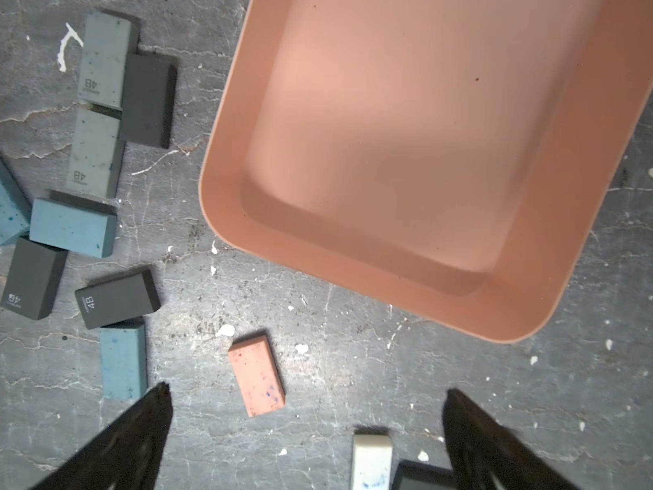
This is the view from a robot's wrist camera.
the white eraser at pixel column 372, row 453 forward distance from tips along the gripper's pointing direction = 4.5 cm
which closer to hand, the blue eraser at pixel column 73, row 228 or the teal eraser at pixel column 123, row 338 = the teal eraser
the white eraser at pixel column 372, row 453 in-plane gripper correction = 4.0 cm to the right, 11.2 cm down
